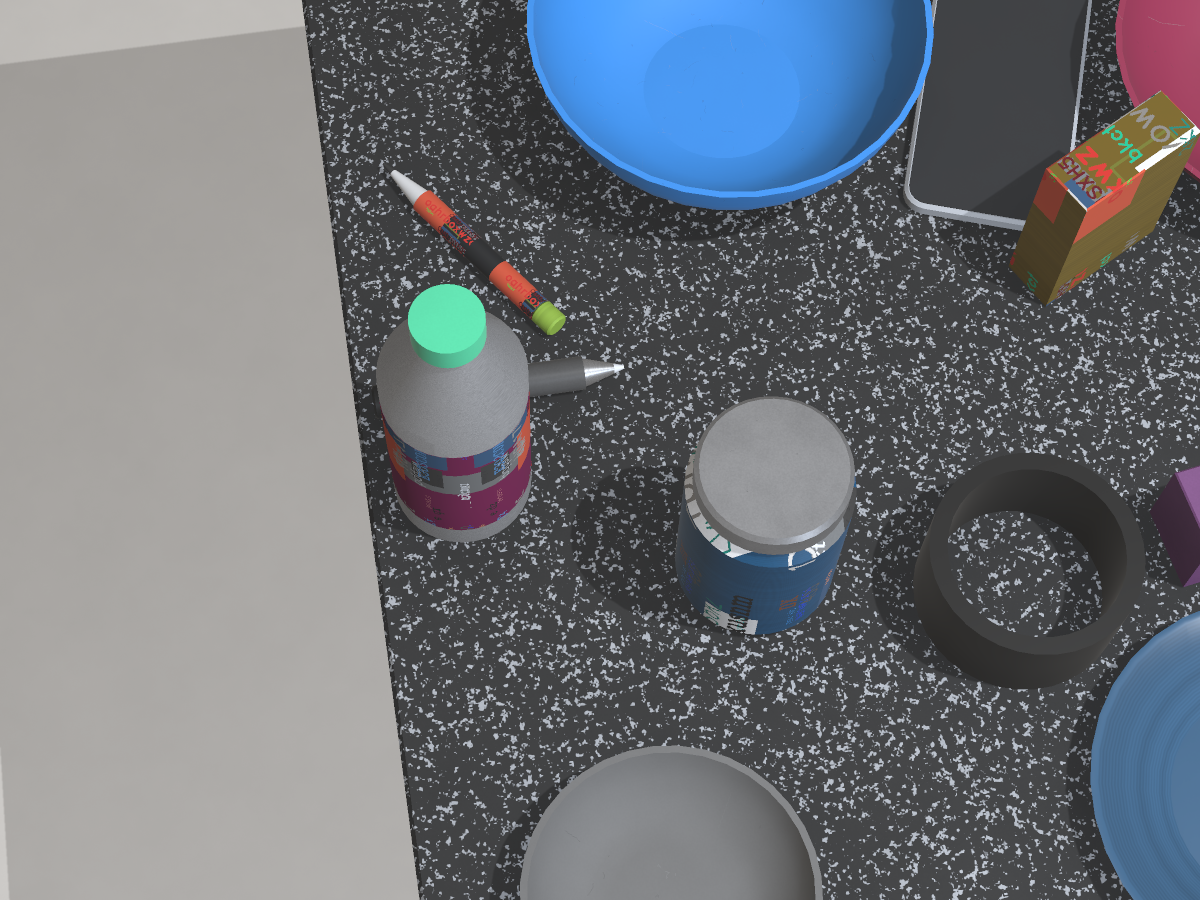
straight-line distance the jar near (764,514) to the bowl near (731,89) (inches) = 11.2
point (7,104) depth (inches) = 71.6
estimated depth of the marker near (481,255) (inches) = 41.5
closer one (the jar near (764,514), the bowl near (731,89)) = jar
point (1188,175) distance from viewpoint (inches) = 43.0
